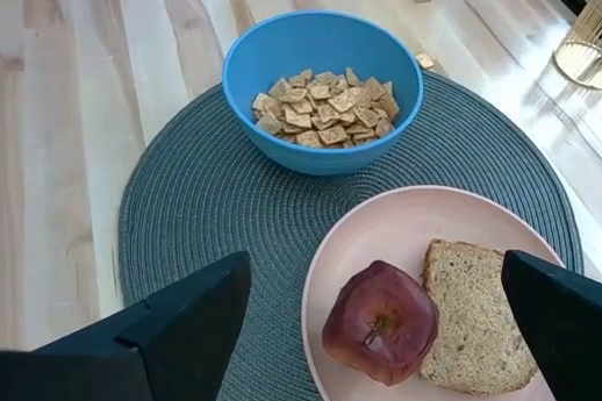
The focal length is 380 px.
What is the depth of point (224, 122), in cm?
34.1
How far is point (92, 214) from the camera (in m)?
0.285
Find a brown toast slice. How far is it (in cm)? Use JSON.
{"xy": [478, 316], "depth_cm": 25.6}
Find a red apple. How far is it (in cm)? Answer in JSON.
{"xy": [379, 322], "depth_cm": 19.5}
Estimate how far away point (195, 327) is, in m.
0.076
